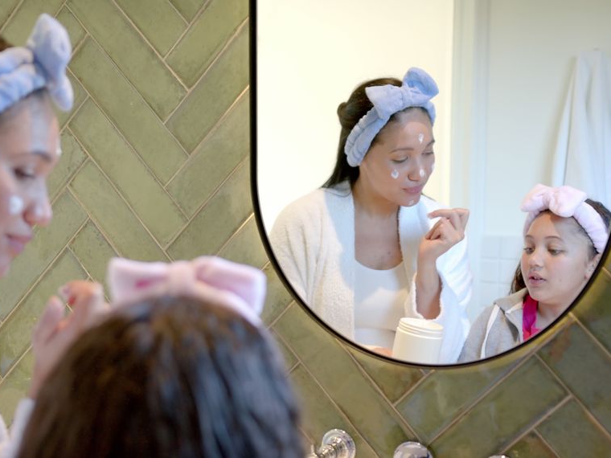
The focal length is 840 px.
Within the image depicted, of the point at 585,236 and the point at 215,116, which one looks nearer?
the point at 585,236

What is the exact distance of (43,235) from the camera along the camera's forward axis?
1.59 meters

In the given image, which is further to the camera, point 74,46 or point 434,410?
point 74,46

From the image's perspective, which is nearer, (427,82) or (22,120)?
(22,120)

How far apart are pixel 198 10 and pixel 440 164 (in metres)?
0.51

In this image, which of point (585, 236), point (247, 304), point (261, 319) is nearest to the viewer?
point (247, 304)

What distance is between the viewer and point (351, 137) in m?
1.31

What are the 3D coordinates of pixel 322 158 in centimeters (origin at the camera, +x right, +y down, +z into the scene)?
(3, -11, 134)

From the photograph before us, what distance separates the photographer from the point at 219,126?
4.72ft

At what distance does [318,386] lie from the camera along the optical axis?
1.38 m

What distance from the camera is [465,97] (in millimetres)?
1238

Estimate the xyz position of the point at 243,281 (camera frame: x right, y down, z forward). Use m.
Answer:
(-0.04, 0.04, 0.59)

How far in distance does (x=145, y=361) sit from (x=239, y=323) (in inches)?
2.5

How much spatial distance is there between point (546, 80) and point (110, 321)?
89cm

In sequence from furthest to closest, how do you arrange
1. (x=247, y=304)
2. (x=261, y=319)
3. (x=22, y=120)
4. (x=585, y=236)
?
(x=261, y=319)
(x=585, y=236)
(x=22, y=120)
(x=247, y=304)

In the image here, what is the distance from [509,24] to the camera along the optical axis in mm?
1215

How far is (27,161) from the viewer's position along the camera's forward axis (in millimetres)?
807

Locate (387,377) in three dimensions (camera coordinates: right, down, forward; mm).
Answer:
(128, 233, 1331)

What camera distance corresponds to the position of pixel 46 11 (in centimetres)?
156

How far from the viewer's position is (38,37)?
82 cm

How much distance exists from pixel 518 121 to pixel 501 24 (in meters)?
0.14

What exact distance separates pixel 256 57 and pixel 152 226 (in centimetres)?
36

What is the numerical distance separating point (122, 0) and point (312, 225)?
54 cm
